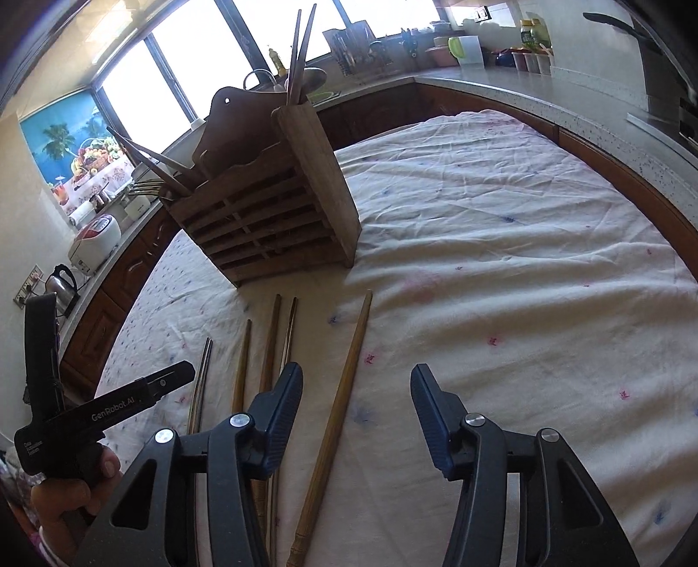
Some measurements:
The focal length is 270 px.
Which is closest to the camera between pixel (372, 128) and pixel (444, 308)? pixel (444, 308)
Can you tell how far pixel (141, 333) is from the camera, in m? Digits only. 0.307
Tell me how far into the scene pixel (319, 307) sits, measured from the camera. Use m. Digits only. 0.205
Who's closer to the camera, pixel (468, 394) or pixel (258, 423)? pixel (258, 423)
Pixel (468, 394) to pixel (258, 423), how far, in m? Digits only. 0.104
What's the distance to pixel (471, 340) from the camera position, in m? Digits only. 0.144
